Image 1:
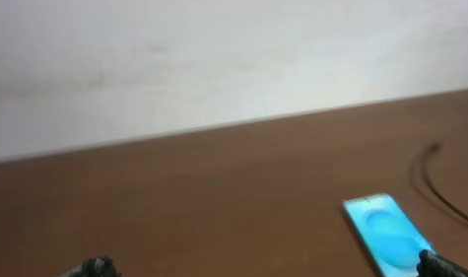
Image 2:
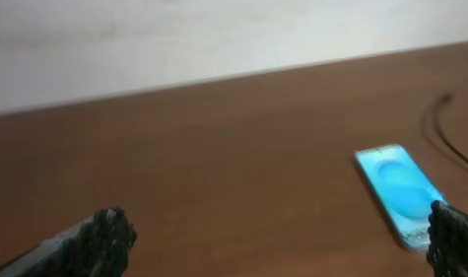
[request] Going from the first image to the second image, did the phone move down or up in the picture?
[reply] up
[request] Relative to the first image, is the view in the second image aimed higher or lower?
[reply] lower
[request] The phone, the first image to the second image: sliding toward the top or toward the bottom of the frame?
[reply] toward the top
